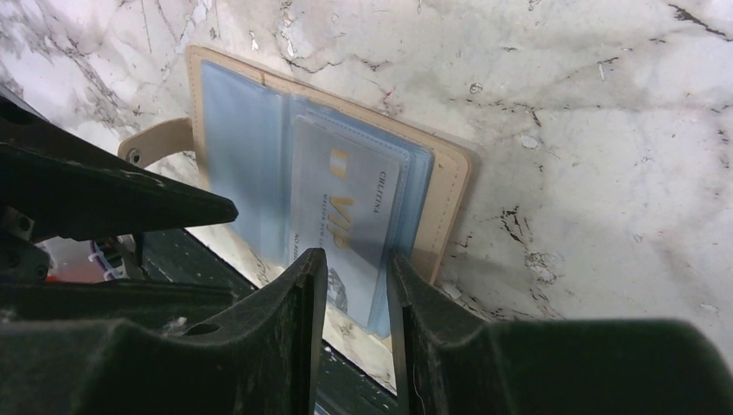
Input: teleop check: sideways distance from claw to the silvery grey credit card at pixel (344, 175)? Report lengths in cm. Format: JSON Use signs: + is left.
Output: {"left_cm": 0.4}
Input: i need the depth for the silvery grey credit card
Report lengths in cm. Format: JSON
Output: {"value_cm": 15.0}
